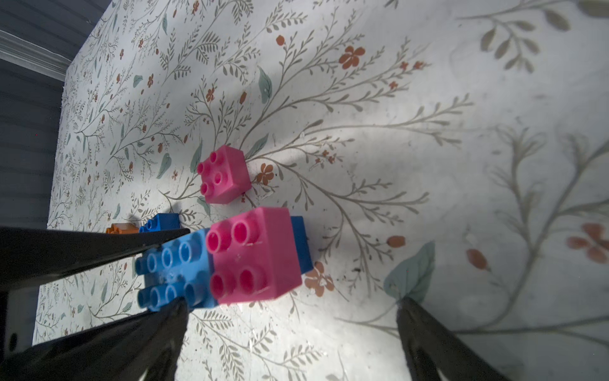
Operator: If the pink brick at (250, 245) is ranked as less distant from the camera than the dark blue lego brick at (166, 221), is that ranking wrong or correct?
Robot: correct
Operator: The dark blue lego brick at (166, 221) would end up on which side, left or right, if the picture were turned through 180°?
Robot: right
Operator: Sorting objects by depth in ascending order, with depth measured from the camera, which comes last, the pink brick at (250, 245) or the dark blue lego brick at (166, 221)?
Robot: the dark blue lego brick
